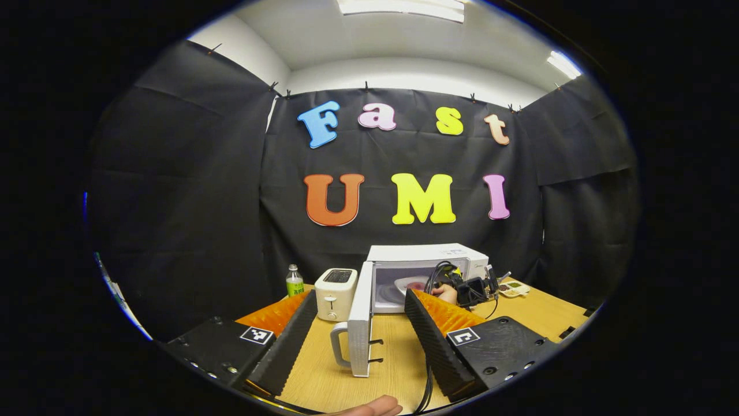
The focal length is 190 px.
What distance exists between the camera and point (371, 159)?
942mm

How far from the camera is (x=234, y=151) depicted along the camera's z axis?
0.679 meters

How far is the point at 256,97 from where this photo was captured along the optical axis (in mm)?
733

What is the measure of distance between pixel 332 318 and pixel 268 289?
57.8 cm

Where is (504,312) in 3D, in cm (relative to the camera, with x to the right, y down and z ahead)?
(49.3, 41.3, 41.7)

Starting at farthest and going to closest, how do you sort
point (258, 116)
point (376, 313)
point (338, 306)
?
point (258, 116)
point (376, 313)
point (338, 306)

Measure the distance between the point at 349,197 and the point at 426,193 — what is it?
1.314 feet

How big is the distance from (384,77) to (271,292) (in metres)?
1.801

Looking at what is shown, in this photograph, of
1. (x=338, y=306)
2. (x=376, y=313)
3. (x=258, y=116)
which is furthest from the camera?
(x=258, y=116)

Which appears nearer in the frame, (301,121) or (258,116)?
(258,116)

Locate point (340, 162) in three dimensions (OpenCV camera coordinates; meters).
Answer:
(-0.140, -0.286, 0.939)

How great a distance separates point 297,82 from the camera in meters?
1.014

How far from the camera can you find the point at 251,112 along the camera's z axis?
2.410 feet

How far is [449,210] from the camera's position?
35.13 inches

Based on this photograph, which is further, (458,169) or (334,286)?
(458,169)

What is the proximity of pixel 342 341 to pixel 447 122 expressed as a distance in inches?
51.38

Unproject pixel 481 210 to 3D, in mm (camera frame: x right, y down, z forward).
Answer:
(618, 1, 862)

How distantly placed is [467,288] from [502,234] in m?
0.746

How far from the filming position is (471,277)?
1.555 feet

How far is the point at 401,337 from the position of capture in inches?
15.82

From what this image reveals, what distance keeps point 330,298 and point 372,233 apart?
18.55 inches

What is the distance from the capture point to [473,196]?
879 mm

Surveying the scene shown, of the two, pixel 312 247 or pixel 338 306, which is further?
pixel 312 247
